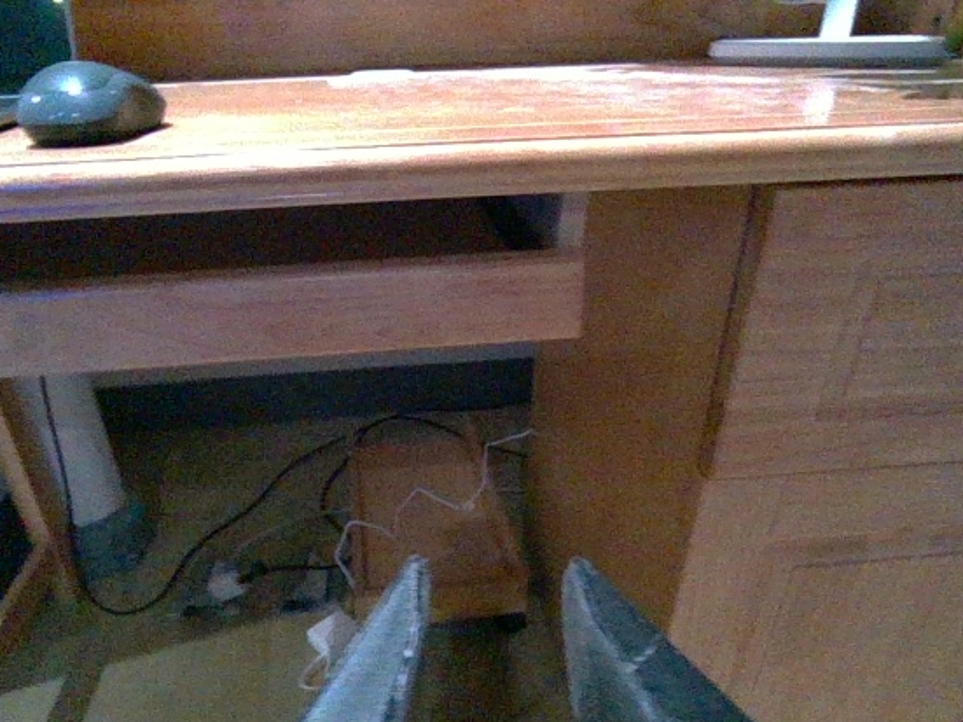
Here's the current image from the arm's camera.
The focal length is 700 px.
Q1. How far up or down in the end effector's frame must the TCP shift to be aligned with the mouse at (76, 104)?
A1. Up: 1.4 inches

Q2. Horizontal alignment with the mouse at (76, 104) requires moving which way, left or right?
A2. Left

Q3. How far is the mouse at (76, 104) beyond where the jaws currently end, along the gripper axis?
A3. 13.0 inches

